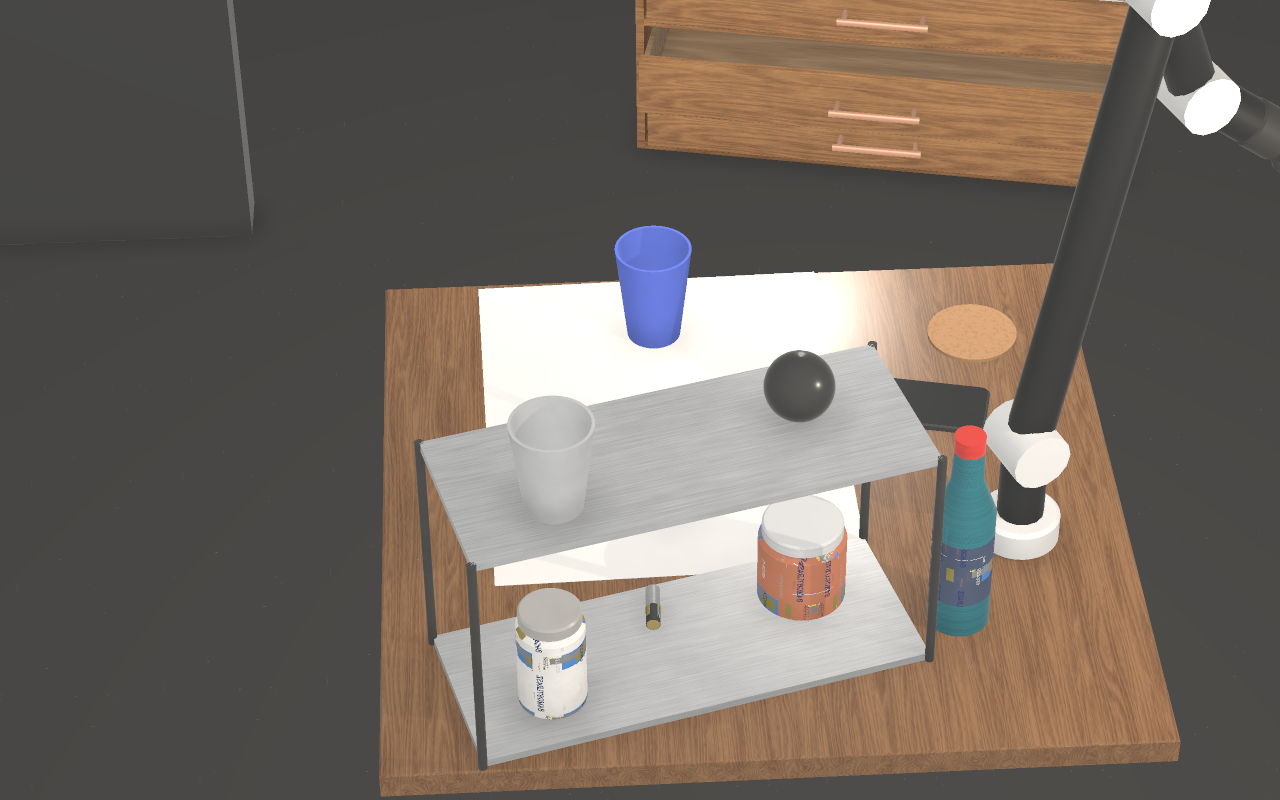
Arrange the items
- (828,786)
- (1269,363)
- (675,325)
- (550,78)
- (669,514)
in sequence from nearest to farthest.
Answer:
(669,514)
(675,325)
(828,786)
(1269,363)
(550,78)

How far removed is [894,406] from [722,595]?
29.4cm

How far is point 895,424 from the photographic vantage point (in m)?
2.989

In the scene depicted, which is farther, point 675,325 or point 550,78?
point 550,78

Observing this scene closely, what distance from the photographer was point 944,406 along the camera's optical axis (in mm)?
3394

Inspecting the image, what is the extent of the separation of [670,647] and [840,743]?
0.656 feet

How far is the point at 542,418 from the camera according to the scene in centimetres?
288.5

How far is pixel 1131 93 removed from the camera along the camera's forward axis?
291.8 centimetres

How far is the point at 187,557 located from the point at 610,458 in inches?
62.39

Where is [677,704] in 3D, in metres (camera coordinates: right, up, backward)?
(0.036, -0.288, -3.060)

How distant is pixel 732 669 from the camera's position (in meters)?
3.095

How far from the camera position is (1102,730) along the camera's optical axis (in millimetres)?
3040

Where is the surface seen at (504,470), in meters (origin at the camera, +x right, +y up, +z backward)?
(-0.123, -0.064, -2.944)

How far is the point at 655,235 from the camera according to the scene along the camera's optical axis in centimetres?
346.9

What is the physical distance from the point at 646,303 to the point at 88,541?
1.299 metres

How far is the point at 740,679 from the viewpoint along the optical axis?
308.5 centimetres

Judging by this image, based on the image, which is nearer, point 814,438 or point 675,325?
point 814,438
